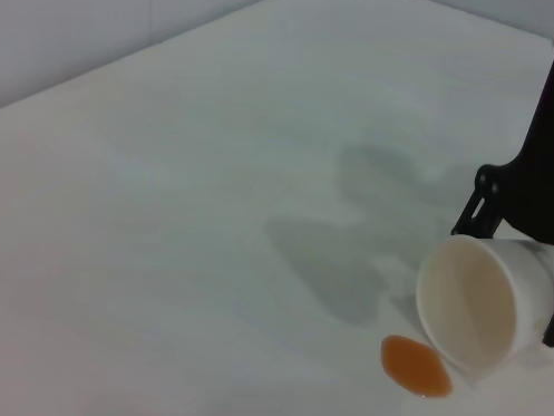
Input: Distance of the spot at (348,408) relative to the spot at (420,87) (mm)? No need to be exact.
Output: 411
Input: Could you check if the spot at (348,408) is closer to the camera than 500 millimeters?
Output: Yes.
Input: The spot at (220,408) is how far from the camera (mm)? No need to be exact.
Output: 333
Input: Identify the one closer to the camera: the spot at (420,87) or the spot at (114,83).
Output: spot at (114,83)
